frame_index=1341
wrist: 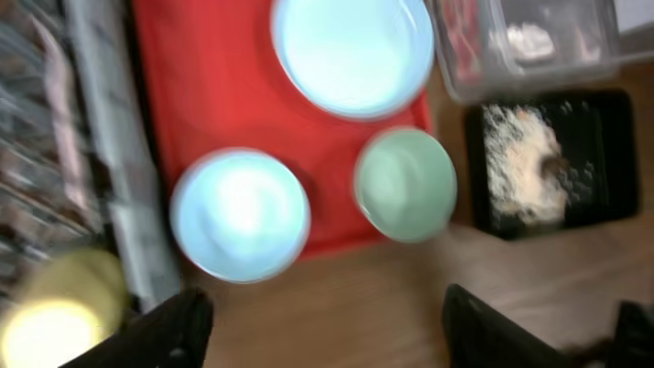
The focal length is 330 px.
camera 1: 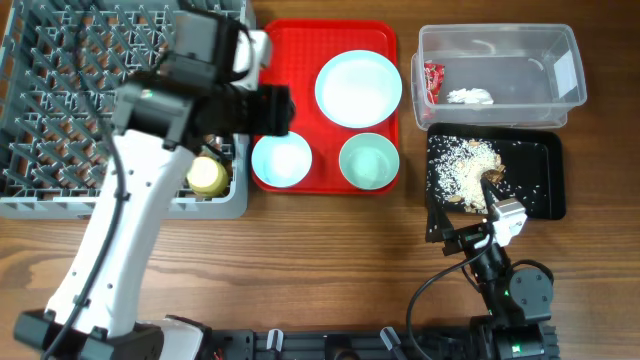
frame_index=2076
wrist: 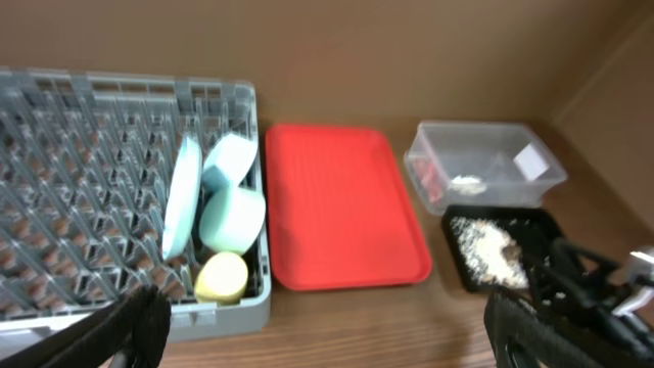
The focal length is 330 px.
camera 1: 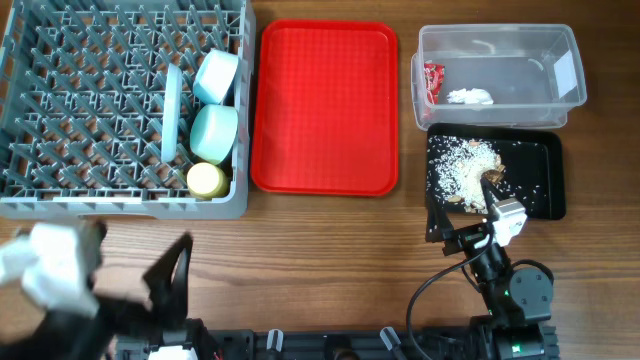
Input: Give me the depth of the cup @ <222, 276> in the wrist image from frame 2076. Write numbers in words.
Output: forty-four centimetres
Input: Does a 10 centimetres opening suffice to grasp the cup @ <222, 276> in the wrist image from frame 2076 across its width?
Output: yes
